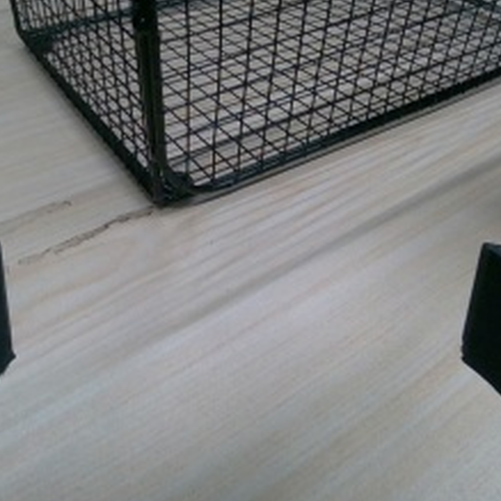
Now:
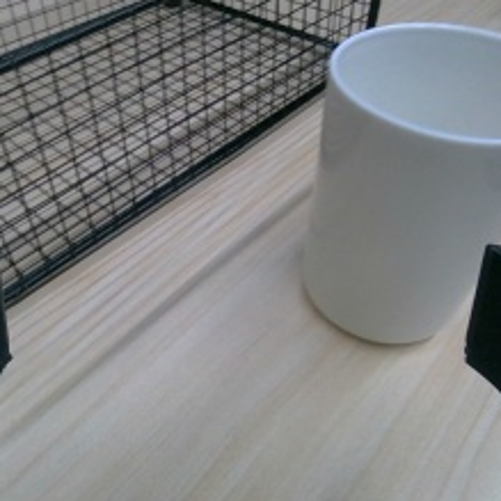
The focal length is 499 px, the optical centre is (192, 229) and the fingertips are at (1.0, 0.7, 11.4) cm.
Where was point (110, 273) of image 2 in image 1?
[315, 186]
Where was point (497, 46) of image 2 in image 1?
out of view
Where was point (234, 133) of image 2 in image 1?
[436, 89]
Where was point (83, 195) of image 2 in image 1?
[290, 115]
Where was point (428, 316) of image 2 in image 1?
out of view
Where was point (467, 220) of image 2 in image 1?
out of view
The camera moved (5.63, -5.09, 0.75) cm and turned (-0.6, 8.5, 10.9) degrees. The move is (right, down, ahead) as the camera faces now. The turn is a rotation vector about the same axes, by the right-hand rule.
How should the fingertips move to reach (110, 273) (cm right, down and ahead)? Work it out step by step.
In image 1: (315, 186)
Lens distortion: small
Corrected for the turn = (315, 186) rotated by (0.6, -8.5, -10.9) degrees = (229, 167)
Parallax in x = 229 - 110 = 119 px
Pixels from centre = 229 - 192 = 37 px
Depth = (focal length · move right - pixels from centre · move ahead) / parallax = (499 · 5.63 - 37 · 0.75) / 119 = (2809.37 - 27.75) / 119 = 2781.62 / 119 = 23.4 cm
Right of the camera = (x - centre x) · depth / focal length = (110 - 192) · 23.4 / 499 = -3.8 cm
Down from the camera = (y - centre y) · depth / focal length = (273 - 229) · 23.4 / 499 = 2.1 cm
From the fingertips = (right, down, depth) - fingertips = (-3.8, 2.1, 23.4) - (1.0, 0.7, 11.4) = (-4.8, 1.4, 12.0) cm
Between the fingers? no
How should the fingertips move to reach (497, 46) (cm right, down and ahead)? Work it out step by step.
In image 1: out of view, so can't triangulate
Depth by eye ≈ 16.5 cm
Right of the camera = (x - centre x) · depth / focal length = (497 - 192) · 16.5 / 499 = 10.1 cm
Down from the camera = (y - centre y) · depth / focal length = (46 - 229) · 16.5 / 499 = -6.1 cm
From the fingertips = (right, down, depth) - fingertips = (10.1, -6.1, 16.5) - (1.0, 0.7, 11.4) = (9.1, -6.8, 5.1) cm
Between the fingers? no
